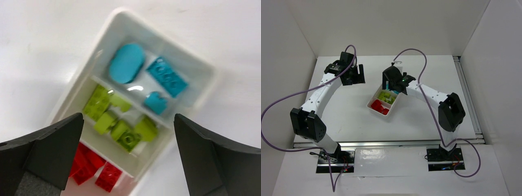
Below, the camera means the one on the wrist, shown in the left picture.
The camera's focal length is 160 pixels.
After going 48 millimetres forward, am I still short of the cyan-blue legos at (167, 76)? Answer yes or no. yes
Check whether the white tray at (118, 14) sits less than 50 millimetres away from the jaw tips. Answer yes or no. no
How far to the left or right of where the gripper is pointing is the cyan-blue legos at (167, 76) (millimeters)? Probably 56 millimetres to the right.
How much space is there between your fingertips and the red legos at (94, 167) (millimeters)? approx 158 millimetres
